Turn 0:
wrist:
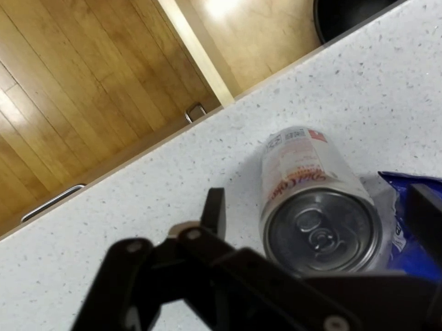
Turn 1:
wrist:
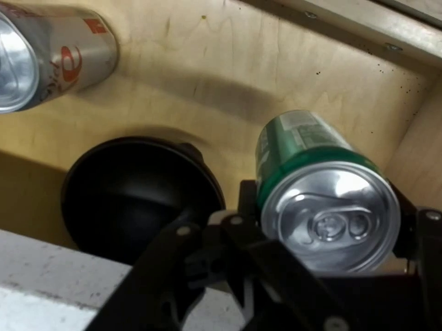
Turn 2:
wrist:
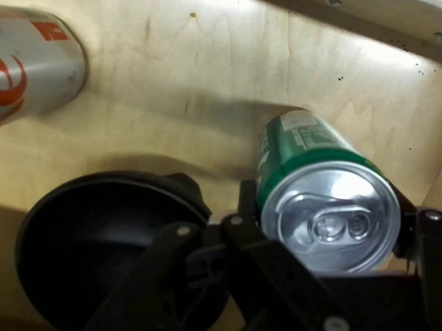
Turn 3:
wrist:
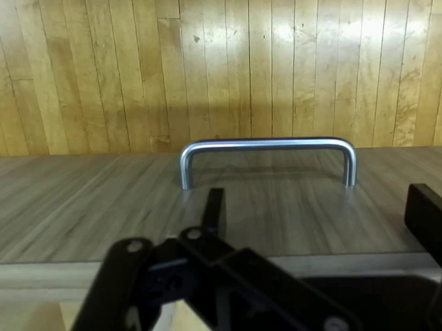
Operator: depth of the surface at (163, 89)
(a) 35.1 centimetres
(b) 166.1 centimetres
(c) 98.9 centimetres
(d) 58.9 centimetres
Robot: (d) 58.9 centimetres
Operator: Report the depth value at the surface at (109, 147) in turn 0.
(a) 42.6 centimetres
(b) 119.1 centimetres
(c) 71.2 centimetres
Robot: (b) 119.1 centimetres
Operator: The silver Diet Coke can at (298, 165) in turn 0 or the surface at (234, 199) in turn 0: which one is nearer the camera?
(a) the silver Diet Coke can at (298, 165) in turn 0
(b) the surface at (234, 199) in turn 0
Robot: (a) the silver Diet Coke can at (298, 165) in turn 0
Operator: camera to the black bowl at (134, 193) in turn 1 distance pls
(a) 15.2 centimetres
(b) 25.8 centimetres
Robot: (b) 25.8 centimetres
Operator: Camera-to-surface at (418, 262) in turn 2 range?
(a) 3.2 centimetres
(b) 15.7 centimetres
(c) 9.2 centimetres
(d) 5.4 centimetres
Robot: (c) 9.2 centimetres
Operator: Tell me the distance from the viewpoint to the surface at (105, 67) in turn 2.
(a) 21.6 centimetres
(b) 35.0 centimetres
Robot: (a) 21.6 centimetres
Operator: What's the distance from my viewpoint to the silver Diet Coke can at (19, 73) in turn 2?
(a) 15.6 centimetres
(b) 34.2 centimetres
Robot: (a) 15.6 centimetres
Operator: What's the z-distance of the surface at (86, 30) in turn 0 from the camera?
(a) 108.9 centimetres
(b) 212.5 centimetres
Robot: (a) 108.9 centimetres
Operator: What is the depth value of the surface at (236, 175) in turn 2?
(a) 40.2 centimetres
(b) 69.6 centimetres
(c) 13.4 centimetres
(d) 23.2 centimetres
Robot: (d) 23.2 centimetres
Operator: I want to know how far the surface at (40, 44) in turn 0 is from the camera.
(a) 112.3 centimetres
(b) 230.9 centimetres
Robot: (a) 112.3 centimetres
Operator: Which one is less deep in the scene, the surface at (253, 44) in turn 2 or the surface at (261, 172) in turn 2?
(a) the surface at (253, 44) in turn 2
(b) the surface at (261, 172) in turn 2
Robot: (b) the surface at (261, 172) in turn 2
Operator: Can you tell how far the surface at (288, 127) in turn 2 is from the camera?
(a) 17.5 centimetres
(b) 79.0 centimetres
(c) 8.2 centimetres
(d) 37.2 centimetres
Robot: (a) 17.5 centimetres
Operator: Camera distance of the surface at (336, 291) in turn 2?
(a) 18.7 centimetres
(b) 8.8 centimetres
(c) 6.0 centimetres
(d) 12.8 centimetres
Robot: (b) 8.8 centimetres
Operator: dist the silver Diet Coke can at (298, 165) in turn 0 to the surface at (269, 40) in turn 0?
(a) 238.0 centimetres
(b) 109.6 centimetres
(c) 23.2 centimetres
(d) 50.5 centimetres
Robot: (c) 23.2 centimetres
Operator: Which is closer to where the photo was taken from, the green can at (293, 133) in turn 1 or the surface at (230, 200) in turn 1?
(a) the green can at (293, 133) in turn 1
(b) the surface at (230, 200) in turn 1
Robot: (a) the green can at (293, 133) in turn 1
